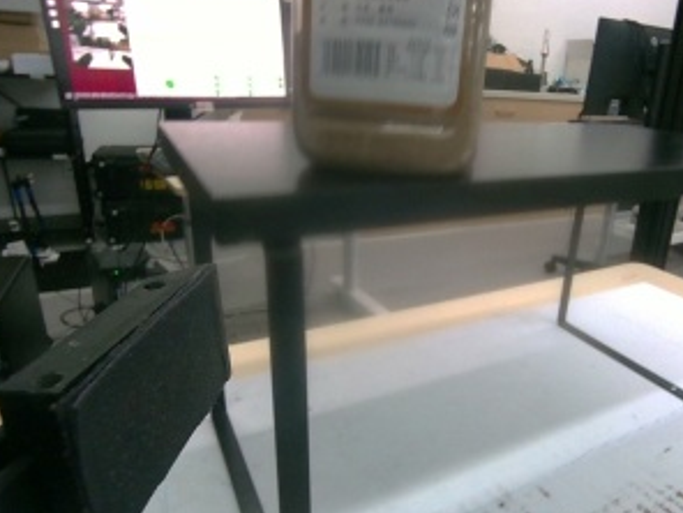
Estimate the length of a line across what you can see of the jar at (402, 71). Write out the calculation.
True size: about 6.6 cm
Edges: (294, 71), (483, 71)
Size in the image = 483 - 294 = 189 px
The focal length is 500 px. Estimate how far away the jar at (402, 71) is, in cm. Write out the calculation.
Depth = focal length * true size / size in the image = 500 * 6.6 / 189 = 17.5 cm
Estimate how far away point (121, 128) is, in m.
2.63
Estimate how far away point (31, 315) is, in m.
1.43
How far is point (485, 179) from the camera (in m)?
0.18
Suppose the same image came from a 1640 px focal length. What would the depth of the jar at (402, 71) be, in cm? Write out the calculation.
Depth = focal length * true size / size in the image = 1640 * 6.6 / 189 = 57.3 cm
